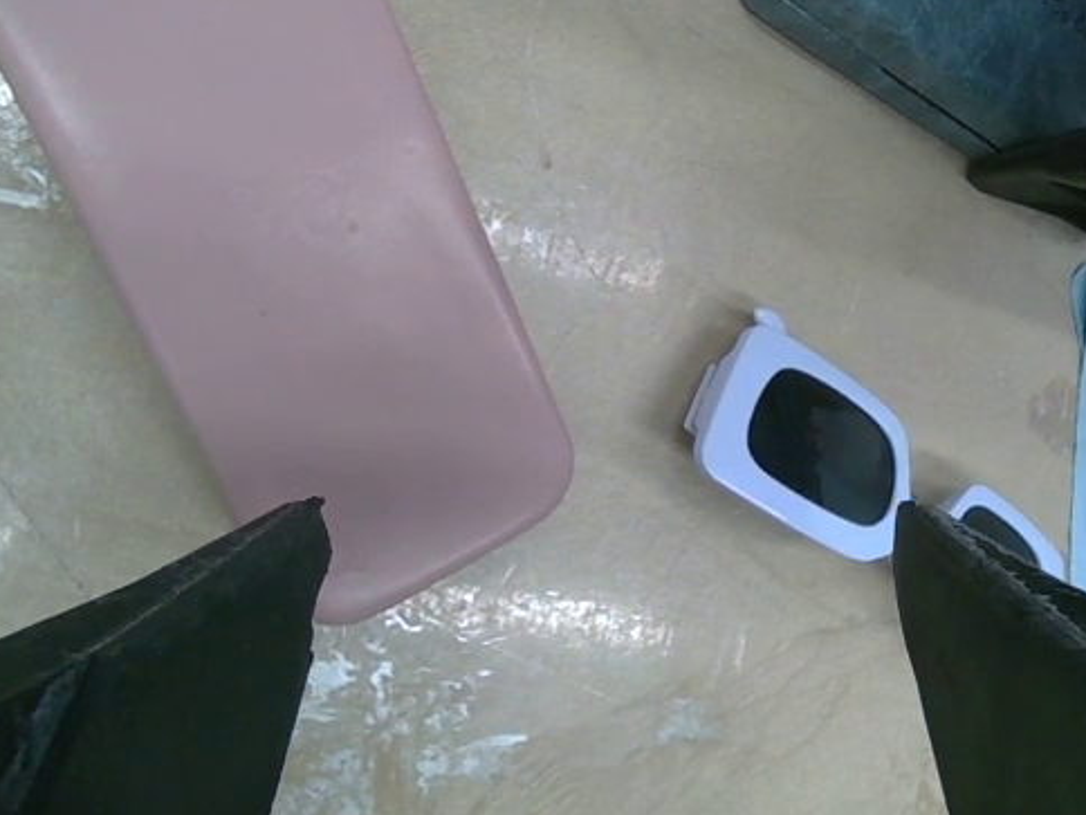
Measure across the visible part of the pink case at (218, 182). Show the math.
Real size: about 6.7 cm
Edge pixels: (97, 247), (417, 78)
Size in pixels = sqrt((417 - 97)^2 + (247 - 78)^2) = 362 px
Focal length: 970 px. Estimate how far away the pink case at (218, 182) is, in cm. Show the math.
Distance = focal length * real size / size in pixels = 970 * 6.7 / 362 = 18.0 cm
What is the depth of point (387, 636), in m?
0.231
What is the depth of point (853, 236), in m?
0.281
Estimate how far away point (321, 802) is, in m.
0.227
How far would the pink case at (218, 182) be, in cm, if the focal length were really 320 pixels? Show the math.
Distance = focal length * real size / size in pixels = 320 * 6.7 / 362 = 5.9 cm
